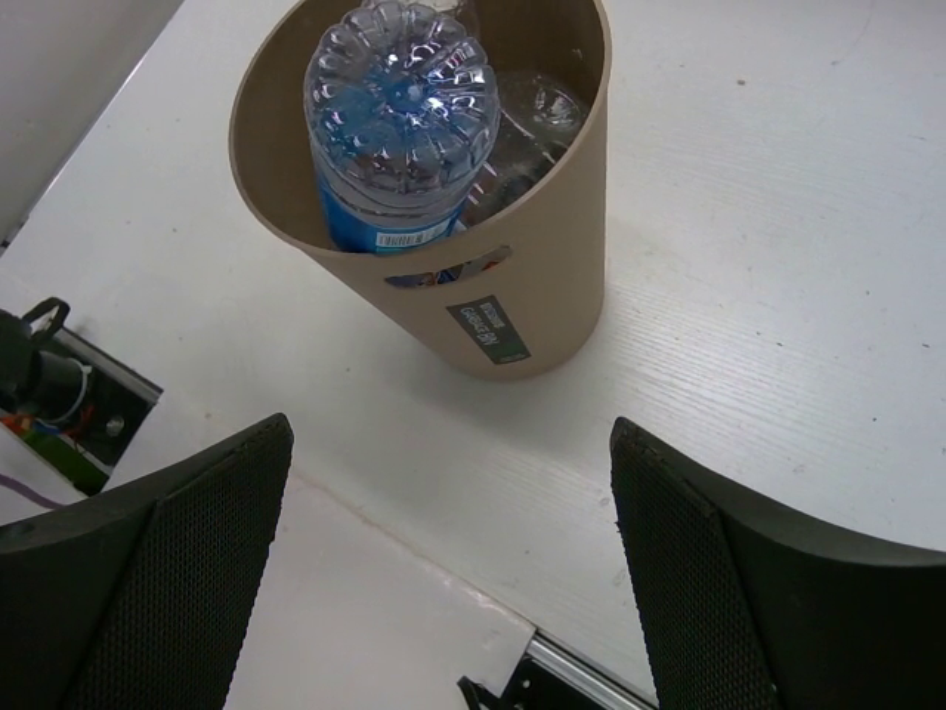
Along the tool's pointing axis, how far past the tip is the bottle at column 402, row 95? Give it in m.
about 0.099 metres

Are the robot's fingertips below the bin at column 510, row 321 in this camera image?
yes

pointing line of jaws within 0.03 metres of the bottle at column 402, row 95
no

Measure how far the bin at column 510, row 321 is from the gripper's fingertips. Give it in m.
about 0.203 metres

